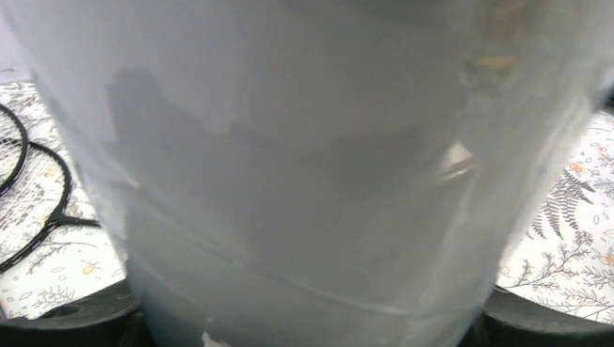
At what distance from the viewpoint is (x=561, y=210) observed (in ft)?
1.38

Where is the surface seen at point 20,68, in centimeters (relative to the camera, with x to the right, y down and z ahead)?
(-40.9, -15.0, 58.7)

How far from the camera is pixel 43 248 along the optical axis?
39.9 cm

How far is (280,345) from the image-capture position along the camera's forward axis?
0.07m

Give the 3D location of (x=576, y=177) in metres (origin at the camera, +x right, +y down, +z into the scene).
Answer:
(0.309, 0.004, 0.452)

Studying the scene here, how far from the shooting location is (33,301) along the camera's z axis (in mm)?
363

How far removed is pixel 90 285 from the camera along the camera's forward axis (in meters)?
0.37

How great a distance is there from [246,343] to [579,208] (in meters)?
0.47

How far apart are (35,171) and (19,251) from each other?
0.11 m

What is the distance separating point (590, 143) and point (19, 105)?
2.417 ft

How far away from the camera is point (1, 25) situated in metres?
0.54

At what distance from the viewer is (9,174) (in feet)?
1.51

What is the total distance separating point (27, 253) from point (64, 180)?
91 millimetres

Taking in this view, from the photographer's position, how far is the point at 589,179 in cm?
45.0

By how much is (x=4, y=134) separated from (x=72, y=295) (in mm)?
260

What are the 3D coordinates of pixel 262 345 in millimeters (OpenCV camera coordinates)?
(-7, 28, 65)

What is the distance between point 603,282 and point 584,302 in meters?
0.03

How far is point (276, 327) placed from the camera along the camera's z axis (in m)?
0.07
